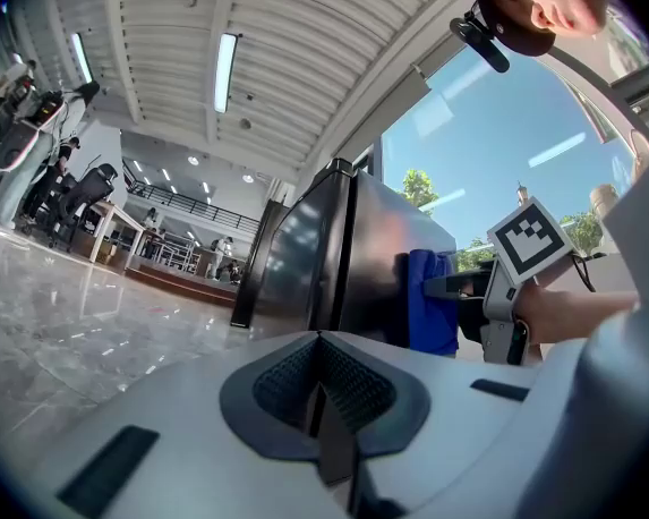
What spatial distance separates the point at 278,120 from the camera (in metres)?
2.42

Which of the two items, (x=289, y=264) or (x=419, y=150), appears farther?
(x=419, y=150)

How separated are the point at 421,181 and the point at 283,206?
48.51 inches

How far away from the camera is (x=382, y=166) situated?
158.6cm

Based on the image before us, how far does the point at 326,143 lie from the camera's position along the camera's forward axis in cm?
250.4

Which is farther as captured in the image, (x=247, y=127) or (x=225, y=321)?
(x=247, y=127)

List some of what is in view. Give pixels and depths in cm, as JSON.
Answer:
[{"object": "cloth", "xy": [434, 301], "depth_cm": 23.5}, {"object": "fridge", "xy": [332, 267], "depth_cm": 20.1}]

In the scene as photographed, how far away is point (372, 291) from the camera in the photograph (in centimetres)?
22.3

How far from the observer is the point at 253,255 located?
1351mm

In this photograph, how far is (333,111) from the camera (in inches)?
85.30

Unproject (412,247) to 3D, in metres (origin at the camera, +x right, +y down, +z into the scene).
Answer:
(0.157, -0.020, 0.286)

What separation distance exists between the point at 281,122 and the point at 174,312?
3.21 metres

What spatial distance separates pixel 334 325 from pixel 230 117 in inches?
152.60

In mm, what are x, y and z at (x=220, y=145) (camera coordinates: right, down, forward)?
(-2262, -2462, 2893)

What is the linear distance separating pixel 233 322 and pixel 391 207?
4.406 feet

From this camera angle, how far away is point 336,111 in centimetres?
210.7

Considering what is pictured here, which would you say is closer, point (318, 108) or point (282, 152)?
point (318, 108)

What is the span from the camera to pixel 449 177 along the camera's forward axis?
1.02 meters
